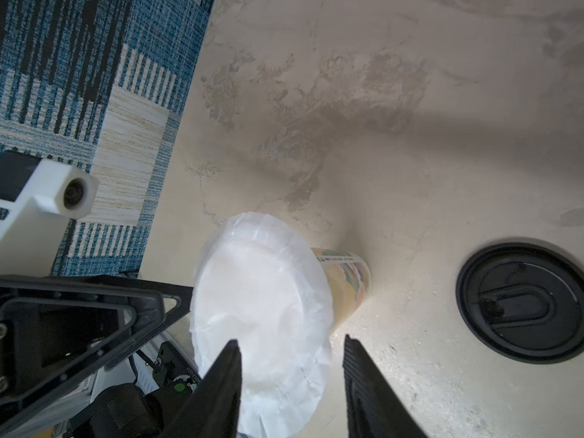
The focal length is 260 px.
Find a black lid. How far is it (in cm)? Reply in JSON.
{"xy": [527, 301], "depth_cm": 20.2}
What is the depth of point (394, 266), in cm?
27.2
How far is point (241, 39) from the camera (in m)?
0.43
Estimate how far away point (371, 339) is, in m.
0.28
